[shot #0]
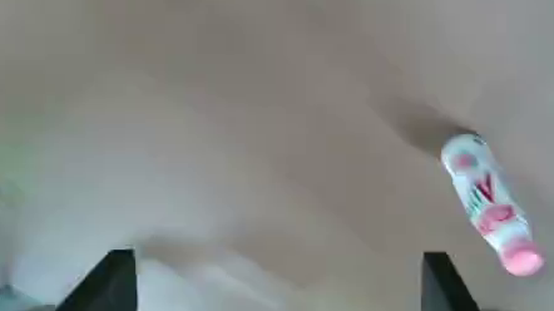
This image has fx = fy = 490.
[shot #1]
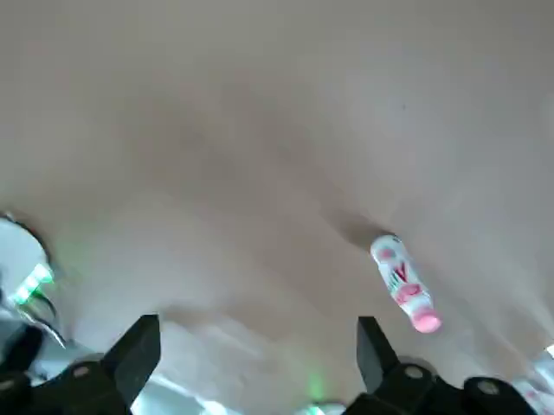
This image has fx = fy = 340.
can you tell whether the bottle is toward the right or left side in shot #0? right
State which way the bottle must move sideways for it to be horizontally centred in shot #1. left
